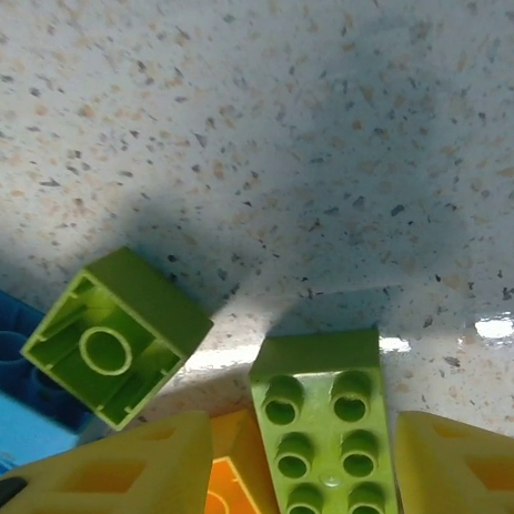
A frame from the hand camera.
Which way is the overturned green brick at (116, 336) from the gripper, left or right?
left
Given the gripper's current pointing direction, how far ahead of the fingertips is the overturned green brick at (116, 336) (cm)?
2.3 cm
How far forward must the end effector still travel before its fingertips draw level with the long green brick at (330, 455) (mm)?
9 mm
